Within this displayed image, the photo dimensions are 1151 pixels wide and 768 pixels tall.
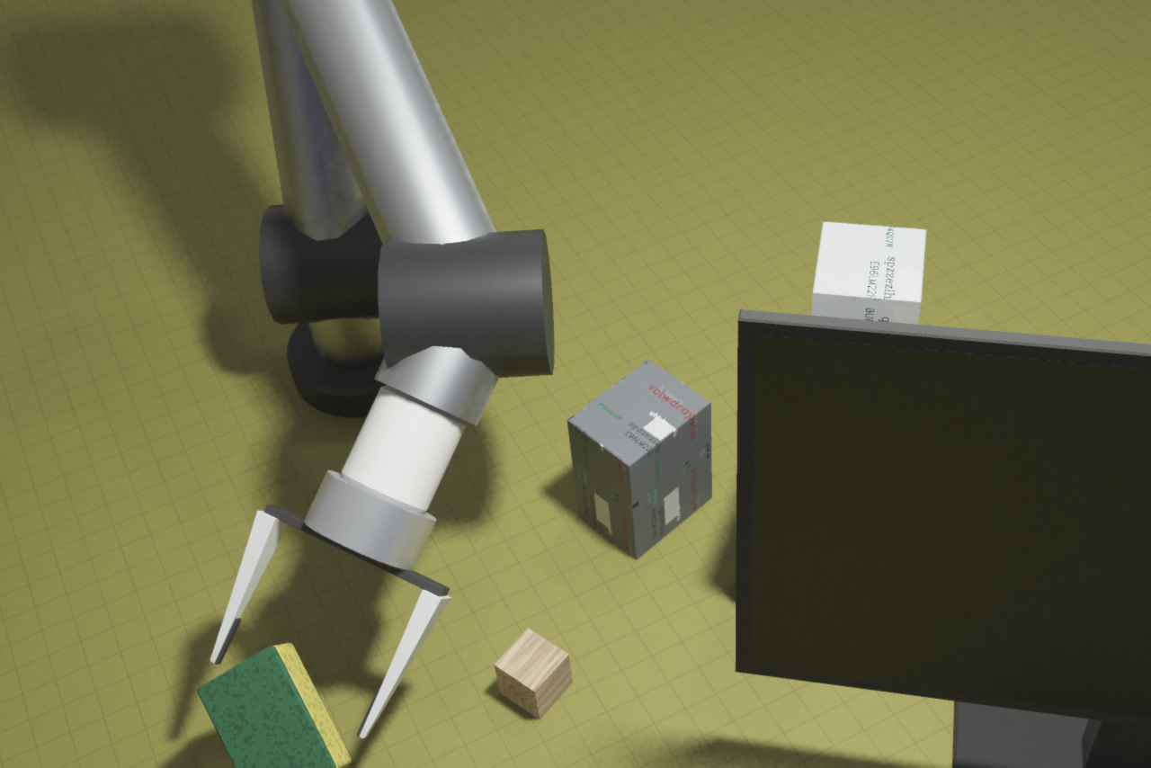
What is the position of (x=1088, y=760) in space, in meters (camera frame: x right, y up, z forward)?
(0.332, -0.244, 0.936)

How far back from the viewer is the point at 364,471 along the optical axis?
3.045ft

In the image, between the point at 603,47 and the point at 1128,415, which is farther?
the point at 603,47

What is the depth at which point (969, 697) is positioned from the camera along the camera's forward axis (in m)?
0.89

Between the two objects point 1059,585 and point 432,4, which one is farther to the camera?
point 432,4

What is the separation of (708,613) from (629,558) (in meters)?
0.08

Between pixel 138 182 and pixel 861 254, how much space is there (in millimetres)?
802

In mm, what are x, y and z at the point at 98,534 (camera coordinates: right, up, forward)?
(-384, -121, 1163)

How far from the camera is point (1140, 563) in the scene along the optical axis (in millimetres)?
768

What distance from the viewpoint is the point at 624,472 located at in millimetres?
1034

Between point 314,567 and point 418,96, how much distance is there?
380 millimetres

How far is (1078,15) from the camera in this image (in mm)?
1554

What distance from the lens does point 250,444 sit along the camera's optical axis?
3.995 feet

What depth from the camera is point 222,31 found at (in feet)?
5.46

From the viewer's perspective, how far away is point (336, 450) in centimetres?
120.6

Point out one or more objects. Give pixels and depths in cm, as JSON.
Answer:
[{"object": "box", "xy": [642, 458], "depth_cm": 103.0}]

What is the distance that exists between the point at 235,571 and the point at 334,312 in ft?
0.72

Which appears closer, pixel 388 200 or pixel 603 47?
pixel 388 200
